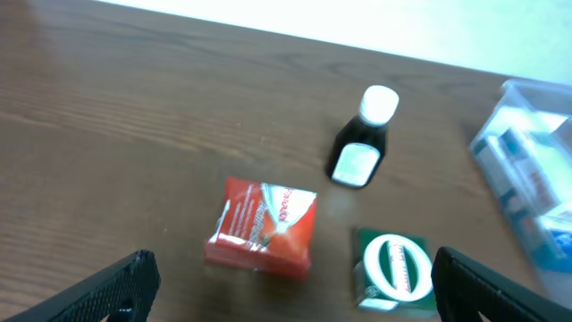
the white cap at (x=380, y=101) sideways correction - Right 8.1 cm
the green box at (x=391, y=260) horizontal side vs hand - Right
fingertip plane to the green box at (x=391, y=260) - 10.9 cm
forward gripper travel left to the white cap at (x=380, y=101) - 18.2 cm
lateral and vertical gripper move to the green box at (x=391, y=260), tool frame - Right 8.7 cm, down 10.8 cm
